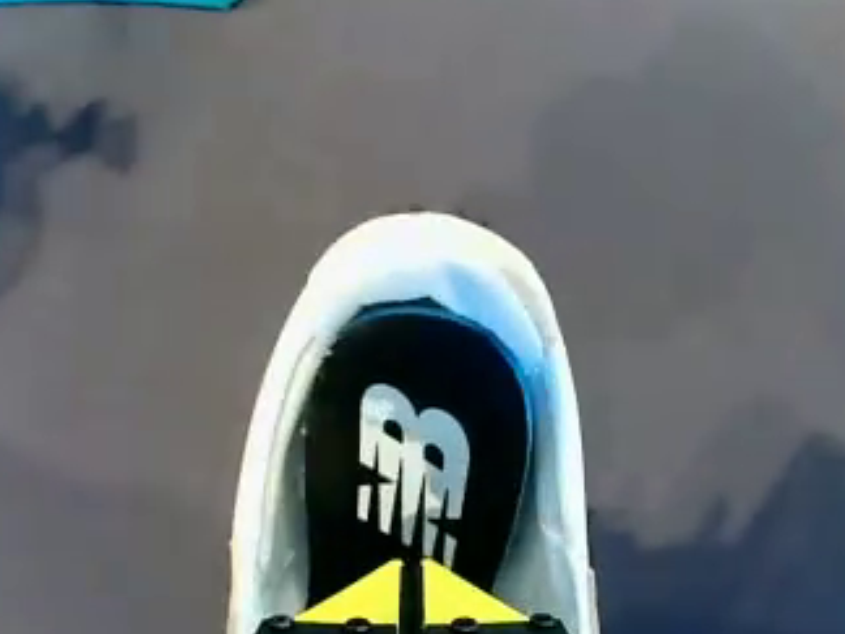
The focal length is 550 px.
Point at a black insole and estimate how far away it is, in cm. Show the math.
Pixel: (415, 418)
Endpoints: (305, 454), (527, 442)
Apparent size = sqrt((527 - 305)**2 + (454 - 442)**2) = 222 px
Actual size ~ 5.7 cm
Depth = focal length * actual size / apparent size = 550 * 5.7 / 222 = 14.1 cm
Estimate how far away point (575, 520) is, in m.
0.127
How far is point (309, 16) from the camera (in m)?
0.235
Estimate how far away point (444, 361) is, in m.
0.126
